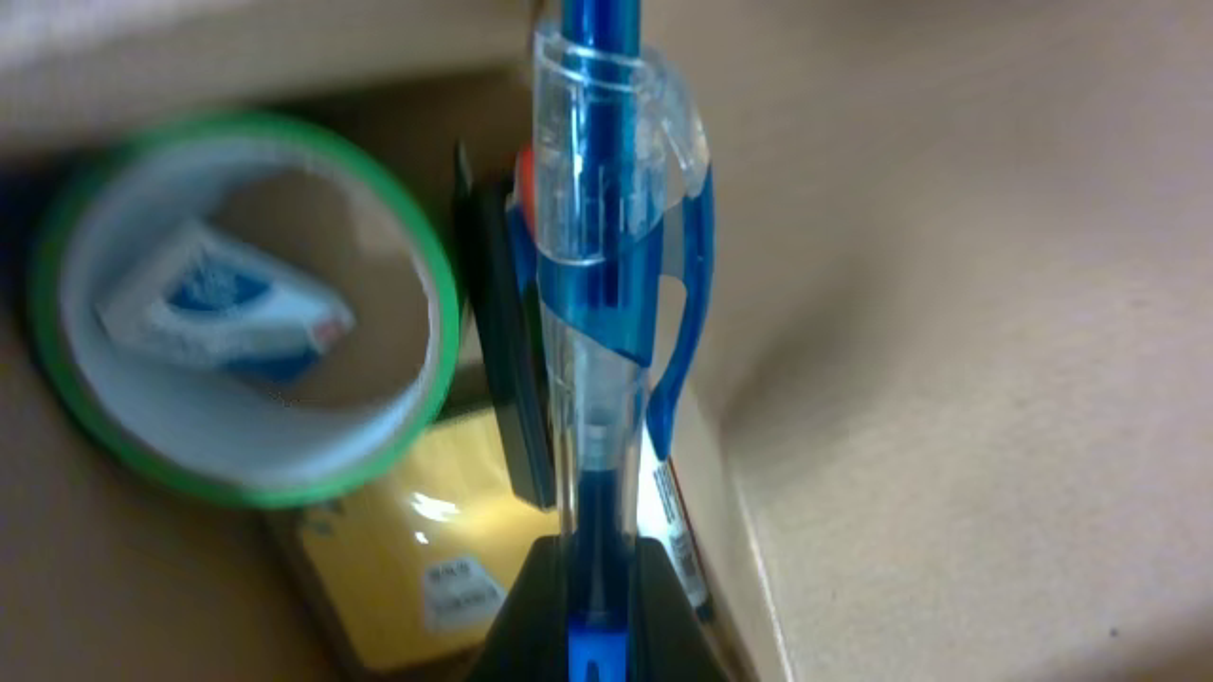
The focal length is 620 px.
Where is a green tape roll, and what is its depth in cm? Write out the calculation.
Pixel: (262, 131)
Endpoints: (100, 164), (396, 460)
Span in pixels = sqrt((396 - 100)^2 + (460 - 164)^2) = 419 px
Actual span: about 8.8 cm
Distance = focal length * actual span / span in pixels = 620 * 8.8 / 419 = 13.0 cm
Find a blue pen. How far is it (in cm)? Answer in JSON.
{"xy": [616, 114], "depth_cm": 6.4}
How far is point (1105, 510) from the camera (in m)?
0.123
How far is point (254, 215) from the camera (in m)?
0.177
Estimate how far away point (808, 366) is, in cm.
10.6
